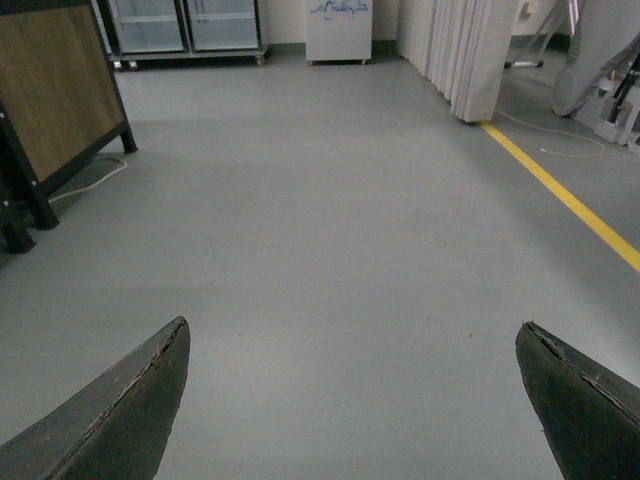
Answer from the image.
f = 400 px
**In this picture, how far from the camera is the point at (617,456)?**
7.0 centimeters.

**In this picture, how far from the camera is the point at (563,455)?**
8.3 centimeters.

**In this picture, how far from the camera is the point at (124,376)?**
7.5 centimeters.

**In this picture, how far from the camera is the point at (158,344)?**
8.5 centimeters.

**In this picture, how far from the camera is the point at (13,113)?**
115.2 centimeters.

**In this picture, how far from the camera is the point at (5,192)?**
109.6 centimeters.

